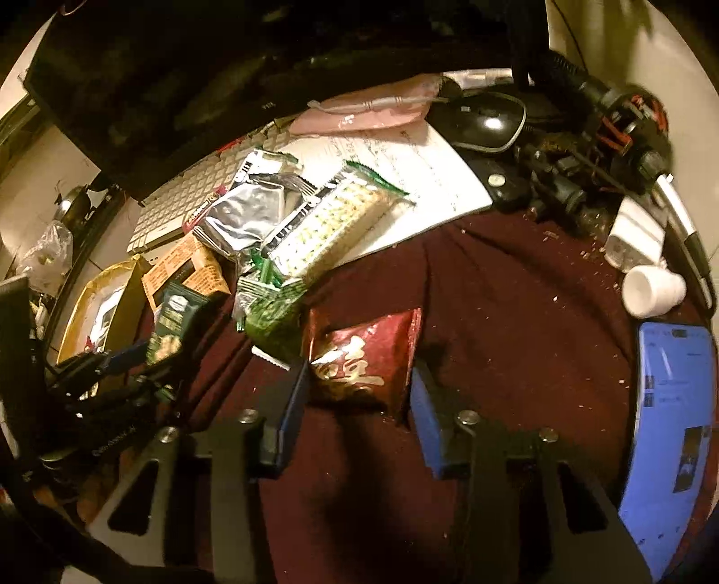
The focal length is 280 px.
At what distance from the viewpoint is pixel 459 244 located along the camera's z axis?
0.16 metres

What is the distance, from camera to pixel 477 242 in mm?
155

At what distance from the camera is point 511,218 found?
154 mm

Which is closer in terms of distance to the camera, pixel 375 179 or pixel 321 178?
pixel 375 179

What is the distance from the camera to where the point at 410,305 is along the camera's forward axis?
0.491 ft

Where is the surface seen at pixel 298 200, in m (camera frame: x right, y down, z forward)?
(-0.044, -0.074, 0.198)

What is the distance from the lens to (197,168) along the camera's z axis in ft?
1.08

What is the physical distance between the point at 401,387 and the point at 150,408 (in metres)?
0.14

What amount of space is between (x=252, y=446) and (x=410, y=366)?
0.07 meters

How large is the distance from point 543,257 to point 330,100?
272 millimetres

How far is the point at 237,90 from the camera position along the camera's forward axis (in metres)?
0.25

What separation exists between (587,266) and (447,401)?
0.399ft

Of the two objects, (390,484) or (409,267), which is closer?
(390,484)

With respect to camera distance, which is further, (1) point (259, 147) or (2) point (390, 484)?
(1) point (259, 147)

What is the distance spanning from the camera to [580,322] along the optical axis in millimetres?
108

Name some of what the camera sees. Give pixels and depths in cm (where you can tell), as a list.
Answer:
- blue phone [670, 427]
- white cap [652, 290]
- dark red snack packet [364, 355]: 11.3 cm
- paper sheet [405, 180]: 18.7 cm
- maroon cloth [494, 315]: 12.9 cm

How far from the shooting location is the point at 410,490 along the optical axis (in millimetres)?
99

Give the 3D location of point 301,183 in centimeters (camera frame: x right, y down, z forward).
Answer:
(-4.3, -8.9, 20.0)
